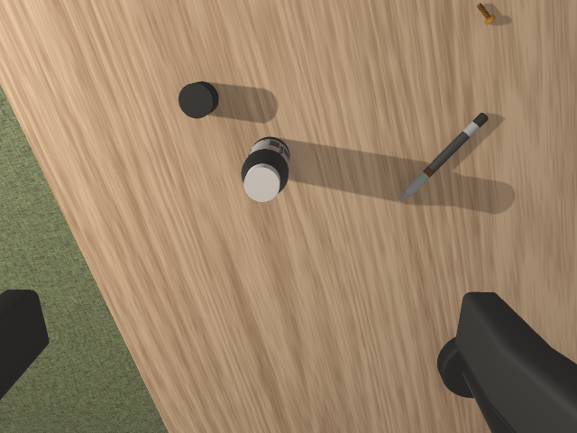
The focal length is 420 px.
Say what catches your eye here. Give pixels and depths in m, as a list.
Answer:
- bolt [485, 13]: 0.392 m
- pen [444, 156]: 0.437 m
- bottle [266, 169]: 0.346 m
- cylinder [198, 99]: 0.401 m

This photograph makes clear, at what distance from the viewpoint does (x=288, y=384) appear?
55.9 centimetres

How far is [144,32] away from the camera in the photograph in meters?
0.411

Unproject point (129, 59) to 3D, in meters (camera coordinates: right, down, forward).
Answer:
(-0.159, -0.157, 0.421)

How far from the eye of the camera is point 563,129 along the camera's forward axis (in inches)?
17.07

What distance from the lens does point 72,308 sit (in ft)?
4.172

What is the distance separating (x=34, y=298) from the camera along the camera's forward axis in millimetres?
106

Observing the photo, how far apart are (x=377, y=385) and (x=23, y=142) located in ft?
3.468

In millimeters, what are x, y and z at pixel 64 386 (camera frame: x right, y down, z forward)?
(-735, 558, 1380)

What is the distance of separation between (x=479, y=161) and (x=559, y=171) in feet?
0.287

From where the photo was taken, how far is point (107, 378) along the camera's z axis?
4.472ft

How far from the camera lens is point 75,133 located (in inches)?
17.64

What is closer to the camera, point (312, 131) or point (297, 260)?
point (312, 131)

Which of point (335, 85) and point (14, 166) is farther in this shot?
point (14, 166)

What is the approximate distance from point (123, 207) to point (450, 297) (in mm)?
398

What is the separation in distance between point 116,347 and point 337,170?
3.755ft

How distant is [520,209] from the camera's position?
46.5cm

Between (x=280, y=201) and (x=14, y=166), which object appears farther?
(x=14, y=166)
